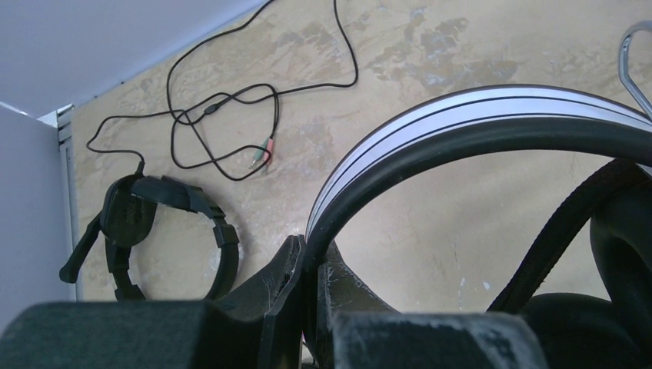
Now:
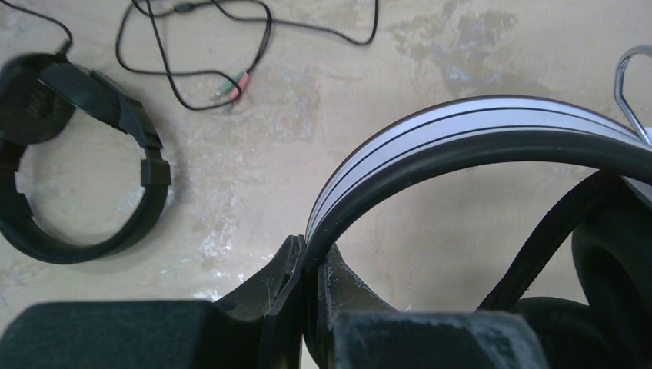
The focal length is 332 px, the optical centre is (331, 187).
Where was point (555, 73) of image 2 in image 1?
[515, 47]
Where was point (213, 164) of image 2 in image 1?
[266, 216]
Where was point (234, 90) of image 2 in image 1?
[265, 154]
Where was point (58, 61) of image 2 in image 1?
[139, 178]
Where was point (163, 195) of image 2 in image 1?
[236, 252]
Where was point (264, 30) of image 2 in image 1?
[274, 102]
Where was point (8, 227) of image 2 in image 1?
hidden
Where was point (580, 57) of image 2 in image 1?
[531, 27]
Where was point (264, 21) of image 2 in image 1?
[271, 96]
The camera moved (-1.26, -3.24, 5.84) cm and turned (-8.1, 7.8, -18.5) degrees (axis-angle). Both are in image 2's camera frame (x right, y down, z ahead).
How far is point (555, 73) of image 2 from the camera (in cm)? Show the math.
Match in image 1: (515, 47)
Lens distortion: small
With the camera's turn undone = (515, 47) rotated by (8.1, -7.8, 18.5) degrees = (509, 61)
Disparity in x = 509 - 555 = -46 px
Pixels from centre = 509 - 331 = 178 px
Depth = (focal length * move right - pixels from centre * move ahead) / disparity = (332 * (-1.26) - 178 * 5.84) / (-46) = (-418.32 - 1039.52) / (-46) = -1457.84 / (-46) = 31.7 cm
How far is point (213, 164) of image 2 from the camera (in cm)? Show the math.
Match in image 1: (266, 216)
Lens distortion: small
With the camera's turn undone = (266, 216) rotated by (8.1, -7.8, 18.5) degrees = (220, 139)
Disparity in y = 139 - 164 = -25 px
Pixels from centre = 139 - 187 = -48 px
Depth = (focal length * move down - pixels from centre * move ahead) / disparity = (332 * (-3.24) - (-48) * 5.84) / (-25) = (-1075.68 - (-280.32)) / (-25) = -795.36 / (-25) = 31.8 cm
